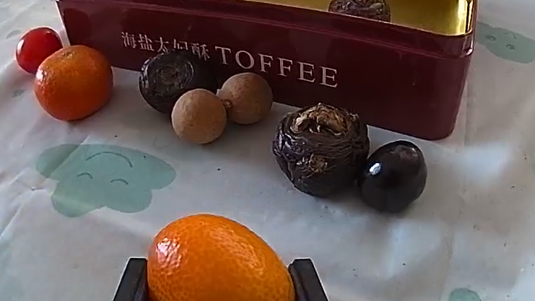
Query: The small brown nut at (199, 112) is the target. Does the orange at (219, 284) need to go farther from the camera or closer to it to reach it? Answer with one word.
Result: farther
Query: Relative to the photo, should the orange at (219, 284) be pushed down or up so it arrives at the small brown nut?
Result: up
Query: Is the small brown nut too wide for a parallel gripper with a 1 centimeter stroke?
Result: yes
